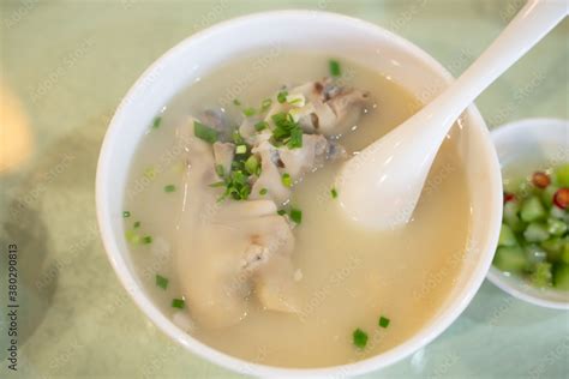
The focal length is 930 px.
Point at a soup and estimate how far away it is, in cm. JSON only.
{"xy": [287, 215], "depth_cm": 36.9}
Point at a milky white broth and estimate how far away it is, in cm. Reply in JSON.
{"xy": [322, 234], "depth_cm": 37.0}
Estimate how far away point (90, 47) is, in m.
0.458
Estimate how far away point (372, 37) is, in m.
0.388
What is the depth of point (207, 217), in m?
0.363
